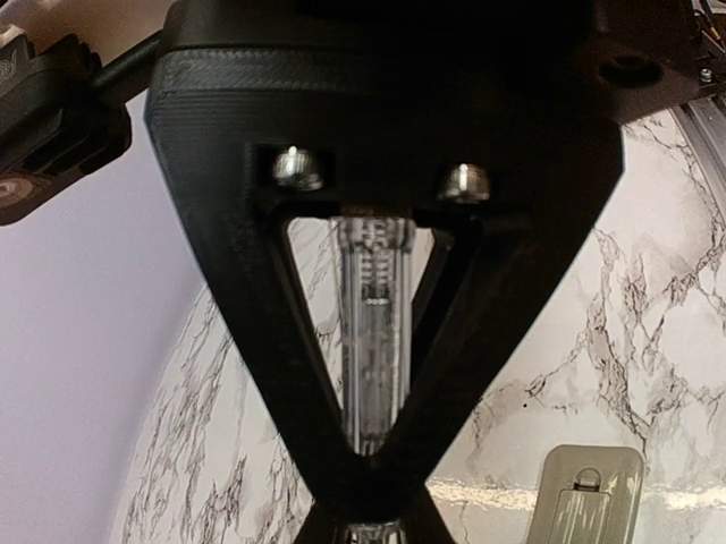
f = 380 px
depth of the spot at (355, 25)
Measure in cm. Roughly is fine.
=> I'd say 4cm.
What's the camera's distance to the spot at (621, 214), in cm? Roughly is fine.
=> The spot at (621, 214) sits about 21cm away.
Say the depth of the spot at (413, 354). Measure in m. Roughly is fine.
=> 0.07m from the camera.
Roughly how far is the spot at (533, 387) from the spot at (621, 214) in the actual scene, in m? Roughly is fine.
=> roughly 0.13m
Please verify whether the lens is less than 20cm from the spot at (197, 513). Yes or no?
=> no
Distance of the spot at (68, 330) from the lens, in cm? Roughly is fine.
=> The camera is 48cm from the spot at (68, 330).
